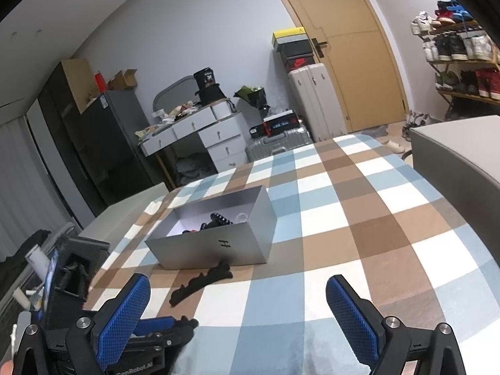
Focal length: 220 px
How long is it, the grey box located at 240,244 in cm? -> 20.1
